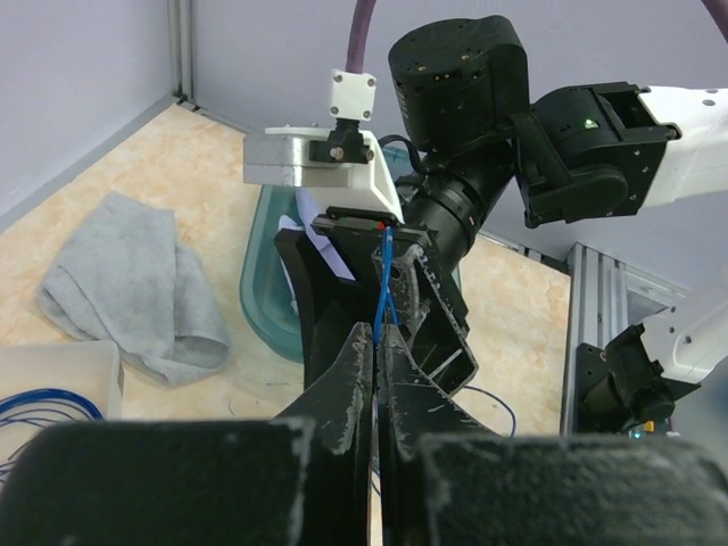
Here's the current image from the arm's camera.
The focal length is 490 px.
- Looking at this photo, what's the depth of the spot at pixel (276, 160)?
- ~217 mm
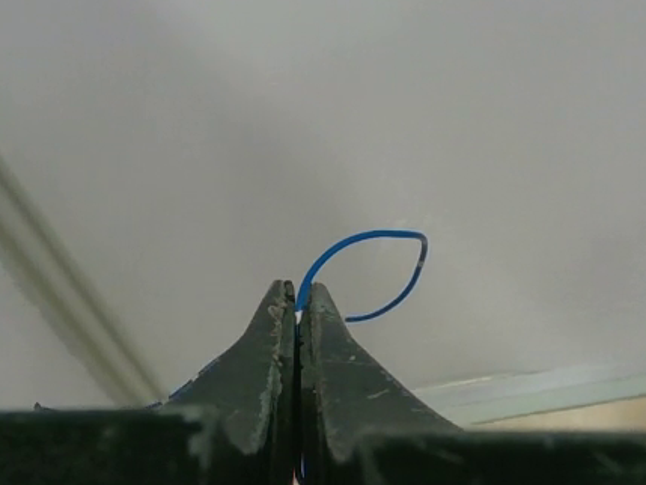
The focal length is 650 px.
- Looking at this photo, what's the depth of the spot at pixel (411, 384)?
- ~667 mm
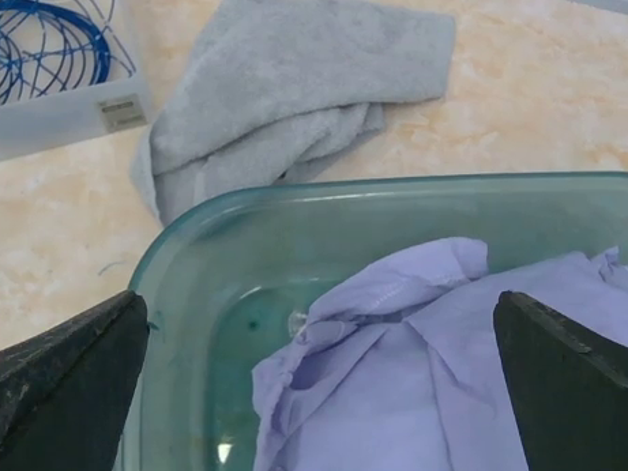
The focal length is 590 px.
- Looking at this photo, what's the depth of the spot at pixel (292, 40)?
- ~438 mm
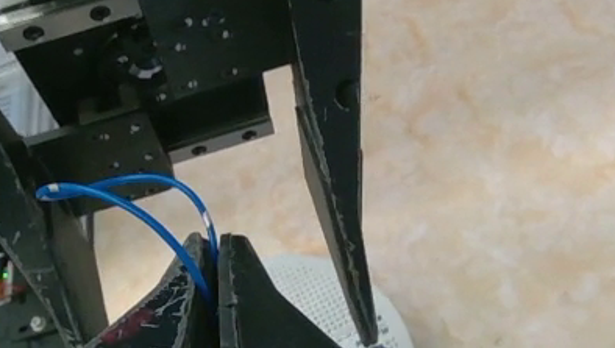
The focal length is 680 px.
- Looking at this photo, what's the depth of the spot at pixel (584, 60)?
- ~643 mm
